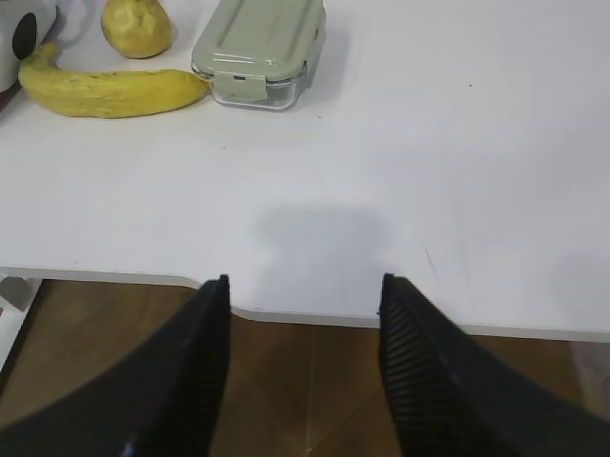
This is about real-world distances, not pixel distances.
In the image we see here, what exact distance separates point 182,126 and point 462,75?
0.928ft

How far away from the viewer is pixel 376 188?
15.50 inches

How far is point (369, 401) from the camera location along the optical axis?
102.8cm

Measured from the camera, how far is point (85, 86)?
0.43m

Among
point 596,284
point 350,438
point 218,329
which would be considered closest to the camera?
point 218,329

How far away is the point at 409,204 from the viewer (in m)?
0.38

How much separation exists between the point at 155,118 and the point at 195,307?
0.39 m

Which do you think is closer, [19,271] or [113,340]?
[19,271]

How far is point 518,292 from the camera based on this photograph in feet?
1.10

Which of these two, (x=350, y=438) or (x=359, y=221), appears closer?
(x=359, y=221)

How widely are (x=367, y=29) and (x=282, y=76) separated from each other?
0.18 metres

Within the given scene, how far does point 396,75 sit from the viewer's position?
0.48 meters

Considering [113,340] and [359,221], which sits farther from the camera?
[113,340]

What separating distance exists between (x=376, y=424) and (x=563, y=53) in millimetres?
811

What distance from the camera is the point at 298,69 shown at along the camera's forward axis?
40.7 cm

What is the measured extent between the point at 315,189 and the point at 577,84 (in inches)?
11.31

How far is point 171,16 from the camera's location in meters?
0.55

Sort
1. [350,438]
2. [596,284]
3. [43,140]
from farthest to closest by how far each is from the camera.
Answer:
1. [350,438]
2. [43,140]
3. [596,284]

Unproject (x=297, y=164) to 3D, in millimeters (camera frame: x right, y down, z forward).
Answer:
(-8, -42, 413)

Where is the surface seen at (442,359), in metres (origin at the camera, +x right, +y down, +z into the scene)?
(0.023, 0.026, 0.081)

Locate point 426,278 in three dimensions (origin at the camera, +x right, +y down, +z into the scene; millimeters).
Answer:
(88, 49, 344)

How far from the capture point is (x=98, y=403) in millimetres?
69

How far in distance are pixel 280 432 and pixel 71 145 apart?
795 millimetres
